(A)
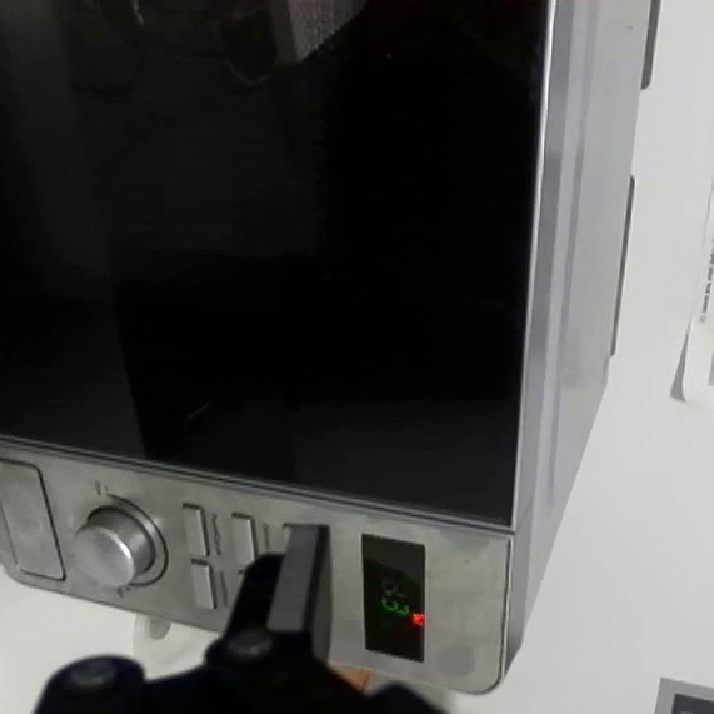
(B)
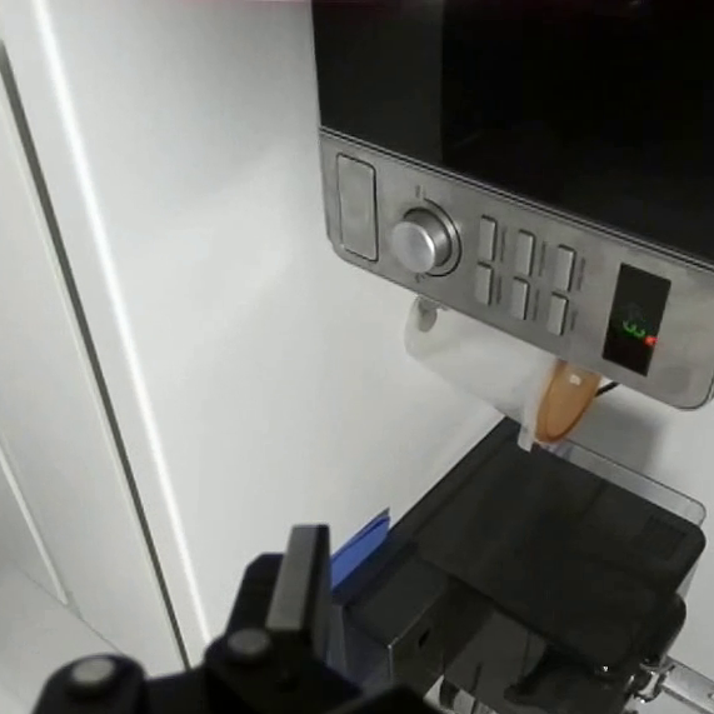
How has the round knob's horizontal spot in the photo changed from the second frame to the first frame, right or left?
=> left
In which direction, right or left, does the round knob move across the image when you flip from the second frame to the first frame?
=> left
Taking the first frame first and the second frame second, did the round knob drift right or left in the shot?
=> right
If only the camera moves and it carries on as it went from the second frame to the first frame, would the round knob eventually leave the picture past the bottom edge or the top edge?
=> the bottom edge
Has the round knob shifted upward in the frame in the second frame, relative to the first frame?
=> yes
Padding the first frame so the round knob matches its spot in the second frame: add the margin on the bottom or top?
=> bottom
